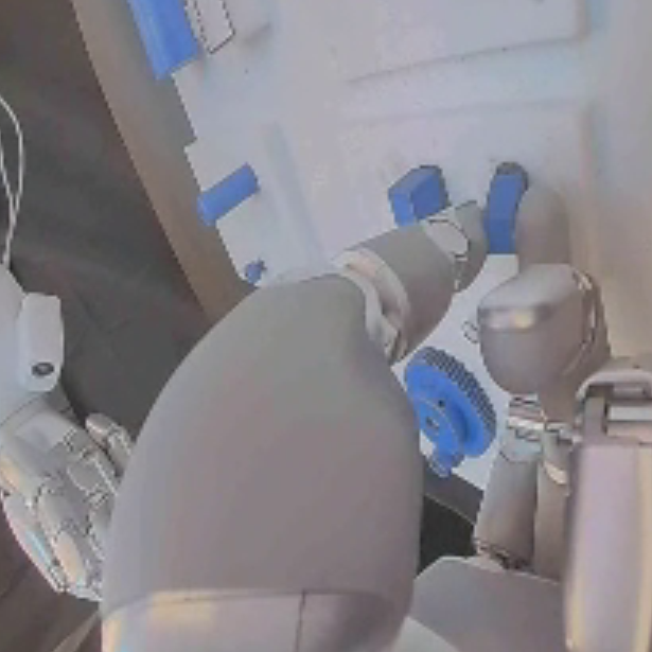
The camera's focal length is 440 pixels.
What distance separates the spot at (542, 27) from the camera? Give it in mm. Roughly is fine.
It's 92 mm away.
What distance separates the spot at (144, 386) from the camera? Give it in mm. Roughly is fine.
It's 1220 mm away.
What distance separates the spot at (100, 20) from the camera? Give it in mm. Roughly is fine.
It's 528 mm away.
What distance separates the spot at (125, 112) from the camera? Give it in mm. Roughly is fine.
It's 601 mm away.
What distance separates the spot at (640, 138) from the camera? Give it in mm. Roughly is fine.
It's 87 mm away.
